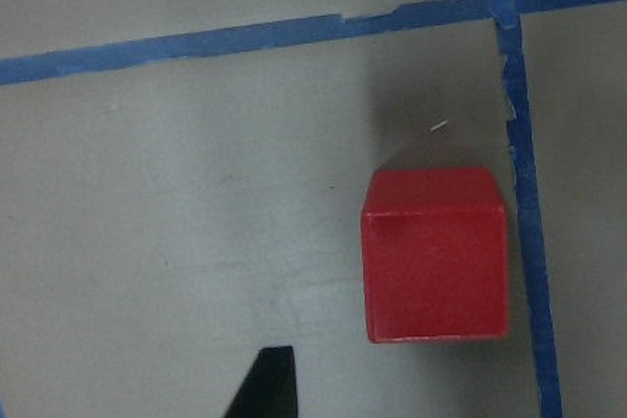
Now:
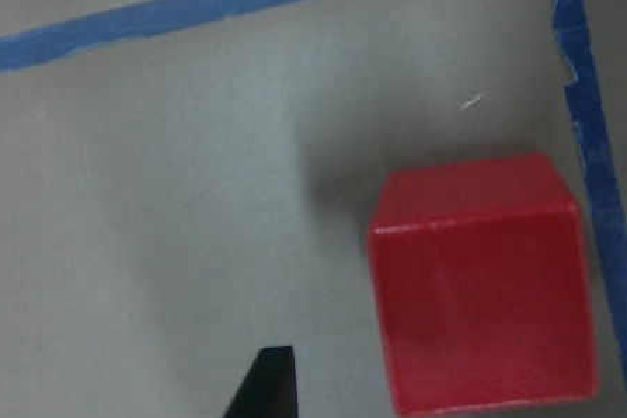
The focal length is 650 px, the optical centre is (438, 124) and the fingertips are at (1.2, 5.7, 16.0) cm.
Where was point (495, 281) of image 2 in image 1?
[444, 255]
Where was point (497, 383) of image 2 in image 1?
[440, 324]
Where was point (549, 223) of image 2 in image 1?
[484, 219]
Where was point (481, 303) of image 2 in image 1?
[433, 269]
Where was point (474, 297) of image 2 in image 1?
[429, 265]
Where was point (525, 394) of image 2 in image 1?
[458, 332]
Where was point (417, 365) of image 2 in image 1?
[386, 308]
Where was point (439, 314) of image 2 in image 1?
[404, 275]
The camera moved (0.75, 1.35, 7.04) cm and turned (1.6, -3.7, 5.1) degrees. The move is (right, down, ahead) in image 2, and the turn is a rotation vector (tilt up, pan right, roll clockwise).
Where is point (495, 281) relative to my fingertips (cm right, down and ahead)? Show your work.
Match in image 1: (444, 255)
Lens distortion: small
With the camera's turn undone = (444, 255) rotated by (-1.6, 3.7, -5.1) degrees = (499, 272)
Disparity in y = 272 − 281 = -9 px, too small to triangulate
Depth ≈ 14.4 cm
Right of the camera = (x − centre x) × depth ÷ focal length = (495 − 438) × 14.4 ÷ 650 = 1.3 cm
Down from the camera = (y − centre y) × depth ÷ focal length = (281 − 124) × 14.4 ÷ 650 = 3.5 cm
Offset = (right, down, depth) − fingertips = (1.3, 3.5, 14.4) − (1.2, 5.7, 16.0) = (0.1, -2.2, -1.6) cm
Would the fingertips close on that exact spot? no
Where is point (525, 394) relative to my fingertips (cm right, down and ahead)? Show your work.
Match in image 1: (458, 332)
Lens distortion: small
With the camera's turn undone = (458, 332) rotated by (-1.6, 3.7, -5.1) degrees = (520, 349)
Disparity in y = 349 − 394 = -45 px
Pixels from centre = 349 − 124 = 225 px
Depth = (focal length × move down − pixels from centre × move ahead) ÷ disparity = (650 × 1.35 − 225 × 7.04) ÷ (-45) = (877.5 − 1584) ÷ (-45) = -706.5 ÷ (-45) = 15.7 cm
Right of the camera = (x − centre x) × depth ÷ focal length = (525 − 438) × 15.7 ÷ 650 = 2.1 cm
Down from the camera = (y − centre y) × depth ÷ focal length = (394 − 124) × 15.7 ÷ 650 = 6.5 cm
Offset = (right, down, depth) − fingertips = (2.1, 6.5, 15.7) − (1.2, 5.7, 16.0) = (0.9, 0.8, -0.3) cm
Would the fingertips close on that exact spot? yes
